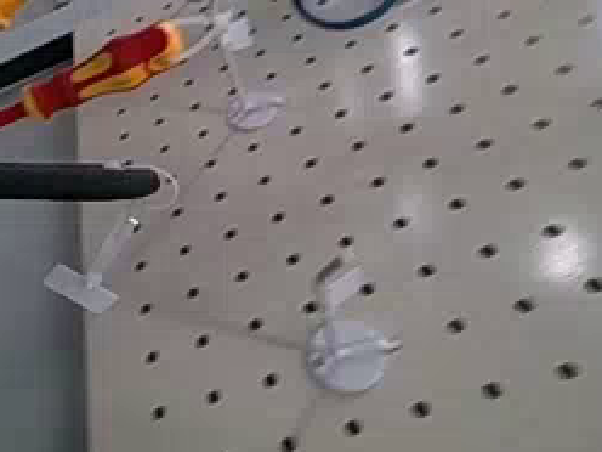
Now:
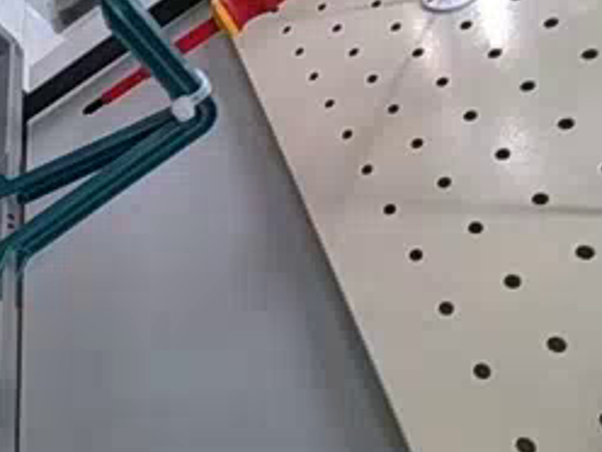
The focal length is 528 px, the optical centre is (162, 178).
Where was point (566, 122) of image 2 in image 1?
[293, 258]
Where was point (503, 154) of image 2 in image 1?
[242, 276]
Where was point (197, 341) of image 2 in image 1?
out of view
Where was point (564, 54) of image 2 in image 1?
[311, 195]
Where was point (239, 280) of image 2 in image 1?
[22, 348]
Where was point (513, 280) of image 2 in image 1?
[216, 396]
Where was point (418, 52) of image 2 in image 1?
[211, 163]
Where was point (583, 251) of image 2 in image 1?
[272, 379]
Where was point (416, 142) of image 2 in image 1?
[184, 249]
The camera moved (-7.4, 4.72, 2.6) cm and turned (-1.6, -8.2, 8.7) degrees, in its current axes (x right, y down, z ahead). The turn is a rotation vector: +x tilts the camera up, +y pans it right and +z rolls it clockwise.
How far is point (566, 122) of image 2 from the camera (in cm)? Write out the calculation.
Match in image 1: (293, 258)
Lens distortion: small
Without the rotation = (293, 258) rotated by (1.6, 8.2, -8.7) degrees = (386, 219)
Disparity in x = 386 − 566 = -180 px
Pixels from centre = 386 − 162 = 224 px
Depth = (focal length × move right − pixels from centre × move ahead) ÷ disparity = (528 × (-7.4) − 224 × 2.6) ÷ (-180) = (-3907.2 − 582.4) ÷ (-180) = -4489.6 ÷ (-180) = 24.9 cm
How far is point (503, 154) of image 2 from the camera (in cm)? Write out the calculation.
Match in image 1: (242, 276)
Lens distortion: small
Without the rotation = (242, 276) rotated by (1.6, 8.2, -8.7) degrees = (334, 245)
Disparity in x = 334 − 503 = -169 px
Pixels from centre = 334 − 162 = 172 px
Depth = (focal length × move right − pixels from centre × move ahead) ÷ disparity = (528 × (-7.4) − 172 × 2.6) ÷ (-169) = (-3907.2 − 447.2) ÷ (-169) = -4354.4 ÷ (-169) = 25.8 cm
